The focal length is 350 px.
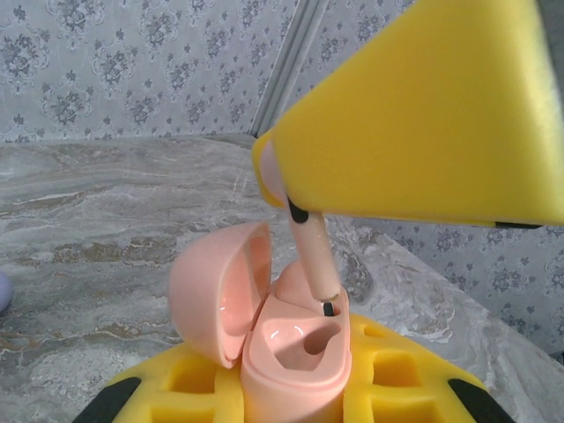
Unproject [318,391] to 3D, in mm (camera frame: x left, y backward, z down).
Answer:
(-6, -56, 29)

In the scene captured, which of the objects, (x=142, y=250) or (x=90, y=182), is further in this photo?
(x=90, y=182)

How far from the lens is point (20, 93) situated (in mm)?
429

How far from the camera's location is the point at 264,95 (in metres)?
0.792

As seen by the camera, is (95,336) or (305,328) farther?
(95,336)

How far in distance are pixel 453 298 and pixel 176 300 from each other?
0.587 meters

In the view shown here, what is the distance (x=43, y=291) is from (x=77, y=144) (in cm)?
27.0

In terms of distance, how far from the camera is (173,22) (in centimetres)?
52.6

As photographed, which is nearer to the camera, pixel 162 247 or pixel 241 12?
pixel 162 247

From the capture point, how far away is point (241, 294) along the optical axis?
0.226ft

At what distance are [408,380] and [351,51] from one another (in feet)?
2.361

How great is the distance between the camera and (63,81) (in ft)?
1.502

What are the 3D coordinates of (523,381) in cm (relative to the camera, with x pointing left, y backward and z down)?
(-31.8, -44.8, 22.2)

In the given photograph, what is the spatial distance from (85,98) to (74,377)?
39.8 centimetres

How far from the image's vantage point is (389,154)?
46 mm

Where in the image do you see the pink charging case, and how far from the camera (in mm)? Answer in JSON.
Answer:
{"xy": [295, 352], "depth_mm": 69}

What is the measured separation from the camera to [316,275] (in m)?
0.073

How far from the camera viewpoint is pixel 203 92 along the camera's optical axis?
0.651m
